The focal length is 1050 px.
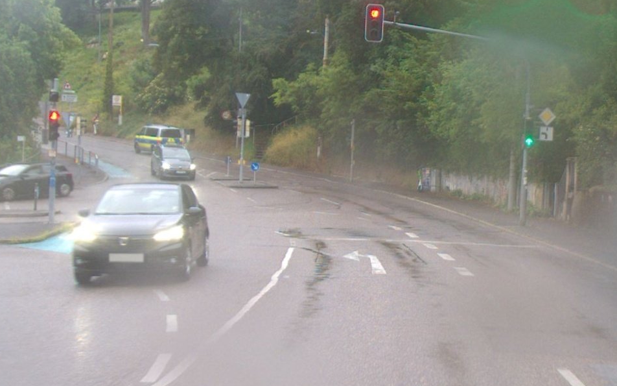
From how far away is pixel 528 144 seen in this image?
105 ft

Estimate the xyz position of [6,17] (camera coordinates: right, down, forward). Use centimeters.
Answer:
(-1659, -923, 6045)

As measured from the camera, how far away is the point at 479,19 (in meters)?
52.5

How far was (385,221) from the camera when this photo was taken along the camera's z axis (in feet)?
118

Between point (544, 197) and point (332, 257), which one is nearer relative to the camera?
point (332, 257)

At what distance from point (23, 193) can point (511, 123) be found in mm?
19919

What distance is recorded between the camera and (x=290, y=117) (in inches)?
3100

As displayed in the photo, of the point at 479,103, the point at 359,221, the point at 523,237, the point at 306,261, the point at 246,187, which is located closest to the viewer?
the point at 306,261

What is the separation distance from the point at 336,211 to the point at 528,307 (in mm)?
26504

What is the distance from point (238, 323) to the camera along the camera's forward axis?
41.5 feet

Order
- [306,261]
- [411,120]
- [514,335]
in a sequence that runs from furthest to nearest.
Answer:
[411,120], [306,261], [514,335]

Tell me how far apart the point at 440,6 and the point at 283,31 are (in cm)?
2523

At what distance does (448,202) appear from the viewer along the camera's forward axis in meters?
47.1

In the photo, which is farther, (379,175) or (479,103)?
(379,175)

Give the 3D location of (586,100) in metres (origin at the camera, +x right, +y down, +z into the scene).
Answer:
(8.49, -2.69, 31.30)

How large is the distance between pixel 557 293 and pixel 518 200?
22946 mm

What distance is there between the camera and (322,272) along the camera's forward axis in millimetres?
19370

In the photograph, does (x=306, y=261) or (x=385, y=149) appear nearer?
(x=306, y=261)

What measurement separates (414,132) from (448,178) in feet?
8.72

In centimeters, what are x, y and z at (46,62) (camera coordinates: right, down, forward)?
(-1428, -684, 5985)

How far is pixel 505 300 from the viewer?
49.9ft

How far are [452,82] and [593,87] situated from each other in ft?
38.2

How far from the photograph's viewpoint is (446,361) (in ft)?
31.7
